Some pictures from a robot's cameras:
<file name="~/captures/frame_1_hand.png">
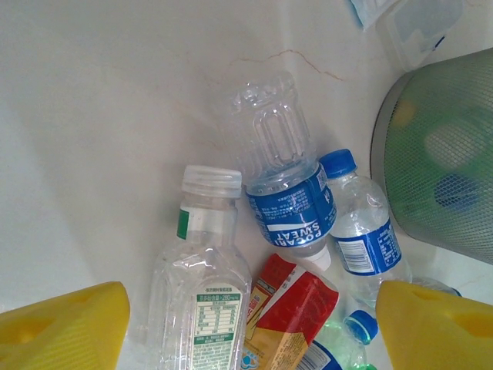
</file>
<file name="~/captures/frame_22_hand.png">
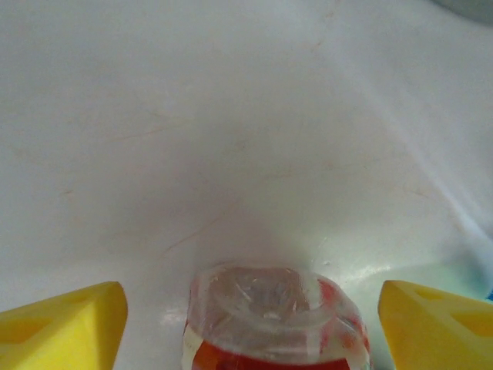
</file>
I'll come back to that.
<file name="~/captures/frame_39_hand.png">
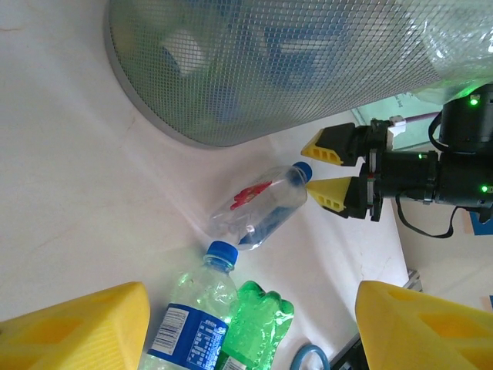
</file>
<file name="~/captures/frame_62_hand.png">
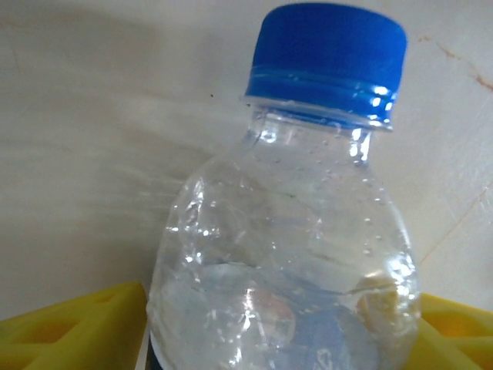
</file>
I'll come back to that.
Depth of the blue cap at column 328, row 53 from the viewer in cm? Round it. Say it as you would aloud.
six centimetres

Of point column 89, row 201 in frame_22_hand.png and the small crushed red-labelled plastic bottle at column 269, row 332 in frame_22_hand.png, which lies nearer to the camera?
the small crushed red-labelled plastic bottle at column 269, row 332 in frame_22_hand.png

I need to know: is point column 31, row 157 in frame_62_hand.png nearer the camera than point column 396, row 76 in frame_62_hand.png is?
no

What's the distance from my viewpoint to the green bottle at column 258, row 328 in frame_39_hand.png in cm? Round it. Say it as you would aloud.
twenty-seven centimetres

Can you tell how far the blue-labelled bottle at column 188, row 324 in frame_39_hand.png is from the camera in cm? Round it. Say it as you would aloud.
twenty-four centimetres

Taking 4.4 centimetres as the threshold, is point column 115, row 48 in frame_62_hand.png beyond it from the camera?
yes

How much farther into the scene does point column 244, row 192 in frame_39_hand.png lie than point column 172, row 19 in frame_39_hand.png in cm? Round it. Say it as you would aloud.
thirteen centimetres

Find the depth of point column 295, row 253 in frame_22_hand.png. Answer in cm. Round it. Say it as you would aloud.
thirteen centimetres

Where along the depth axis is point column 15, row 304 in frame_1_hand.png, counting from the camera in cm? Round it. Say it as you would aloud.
eighteen centimetres

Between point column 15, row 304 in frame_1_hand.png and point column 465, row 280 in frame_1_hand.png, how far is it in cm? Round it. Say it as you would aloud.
fifty-eight centimetres

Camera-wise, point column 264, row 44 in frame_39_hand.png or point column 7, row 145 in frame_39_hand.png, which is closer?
point column 264, row 44 in frame_39_hand.png

